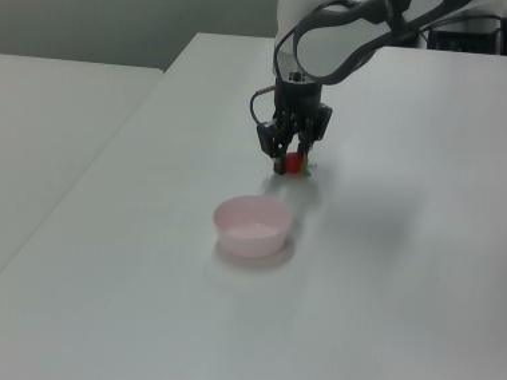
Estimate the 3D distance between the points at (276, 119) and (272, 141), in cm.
3.5
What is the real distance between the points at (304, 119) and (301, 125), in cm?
1.1
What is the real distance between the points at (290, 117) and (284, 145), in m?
0.050
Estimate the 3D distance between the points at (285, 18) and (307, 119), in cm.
18.8
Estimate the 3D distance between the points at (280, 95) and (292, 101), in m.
0.023
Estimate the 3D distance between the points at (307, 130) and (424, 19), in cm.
35.4
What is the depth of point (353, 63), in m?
1.092
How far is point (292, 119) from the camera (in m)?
1.322
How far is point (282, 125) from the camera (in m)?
1.319
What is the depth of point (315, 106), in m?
1.294
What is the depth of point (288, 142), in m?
1.339
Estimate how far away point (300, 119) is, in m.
1.332
